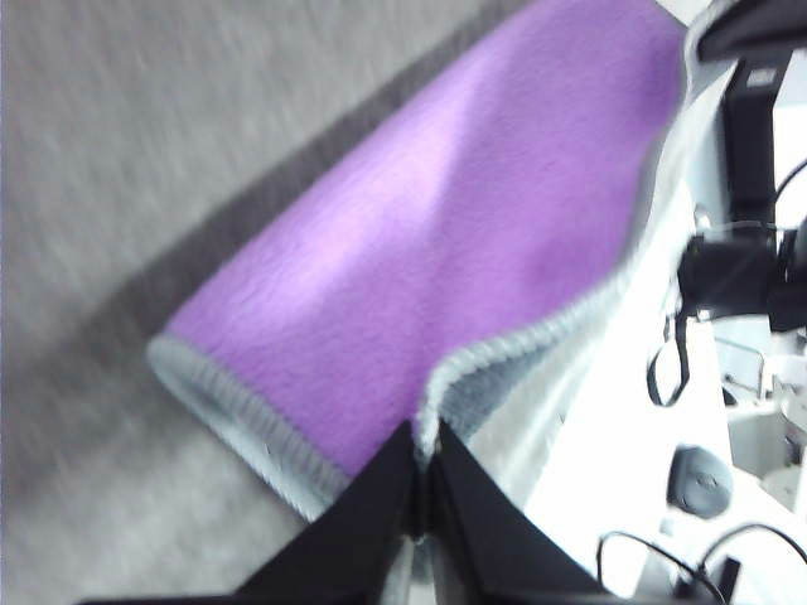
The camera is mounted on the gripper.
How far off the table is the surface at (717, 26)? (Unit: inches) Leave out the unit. 2.7
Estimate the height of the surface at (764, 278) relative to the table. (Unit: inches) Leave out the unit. 2.5
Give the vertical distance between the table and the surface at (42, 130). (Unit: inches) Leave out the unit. 0.0
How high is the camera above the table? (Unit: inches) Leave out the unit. 5.3
